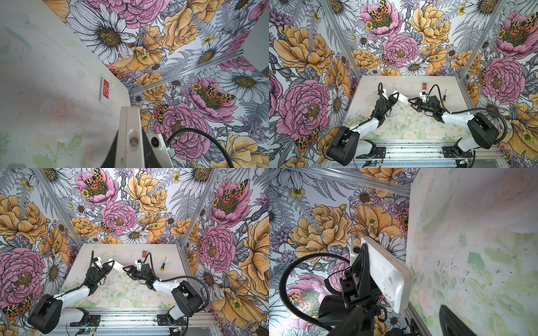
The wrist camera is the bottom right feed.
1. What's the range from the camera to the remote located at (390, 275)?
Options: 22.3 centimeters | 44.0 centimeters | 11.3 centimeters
11.3 centimeters
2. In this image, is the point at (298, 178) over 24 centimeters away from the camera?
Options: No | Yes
Yes
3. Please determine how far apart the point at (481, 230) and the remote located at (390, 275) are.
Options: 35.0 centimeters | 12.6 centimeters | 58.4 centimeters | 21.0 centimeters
21.0 centimeters
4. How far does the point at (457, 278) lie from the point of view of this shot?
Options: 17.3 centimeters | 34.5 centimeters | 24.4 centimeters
24.4 centimeters
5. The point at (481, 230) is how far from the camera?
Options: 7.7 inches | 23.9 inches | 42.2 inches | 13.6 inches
7.7 inches
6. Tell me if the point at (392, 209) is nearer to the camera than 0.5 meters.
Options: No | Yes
No
